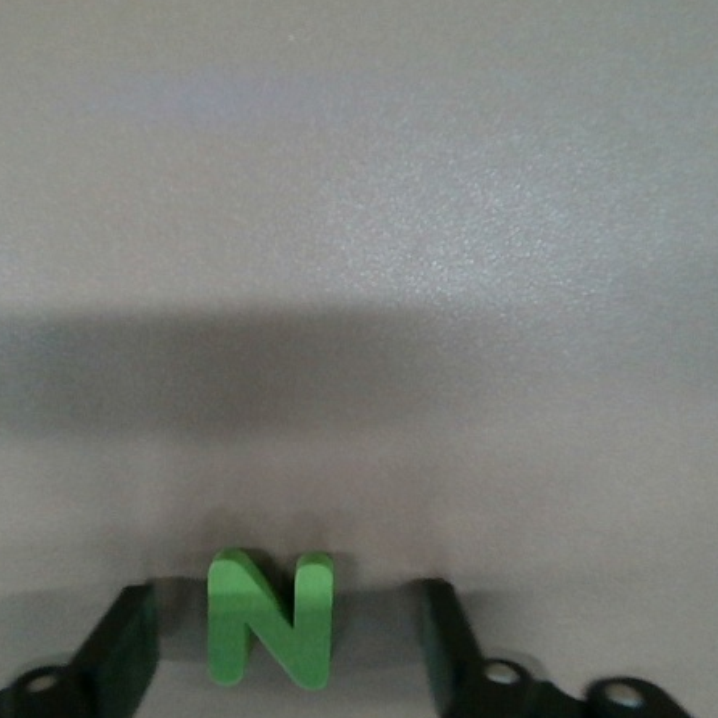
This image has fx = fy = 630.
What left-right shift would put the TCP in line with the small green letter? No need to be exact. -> left 9mm
